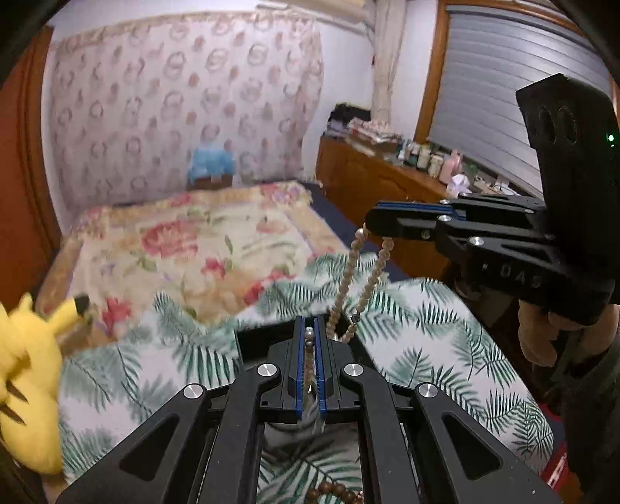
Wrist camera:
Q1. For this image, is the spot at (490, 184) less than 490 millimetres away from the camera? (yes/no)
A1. no

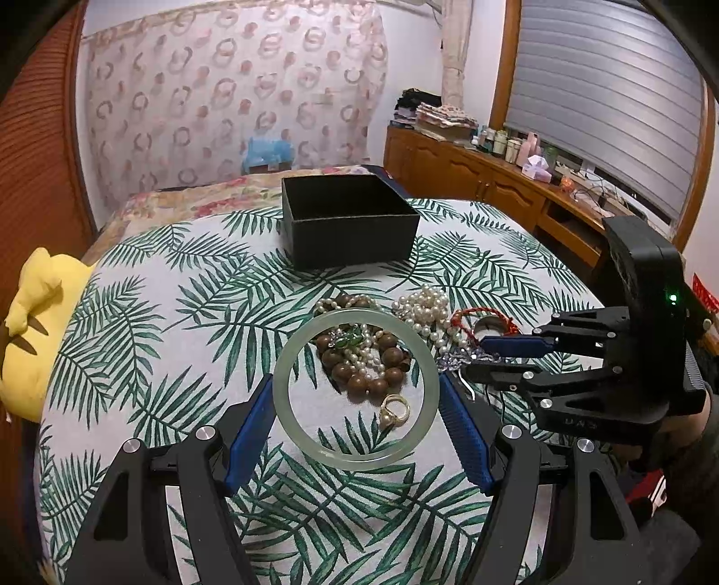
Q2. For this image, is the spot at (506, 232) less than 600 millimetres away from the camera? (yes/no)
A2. yes

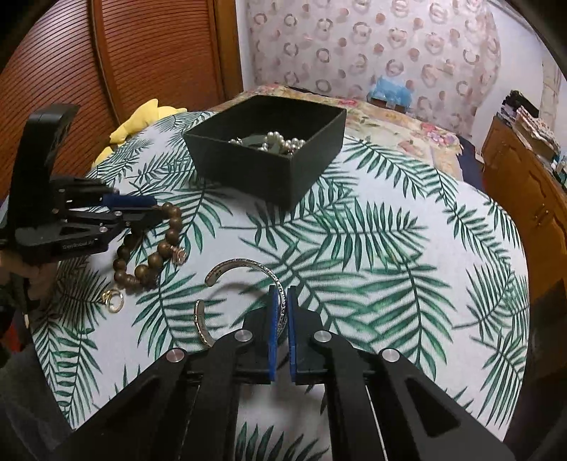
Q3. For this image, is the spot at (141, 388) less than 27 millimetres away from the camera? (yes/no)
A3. no

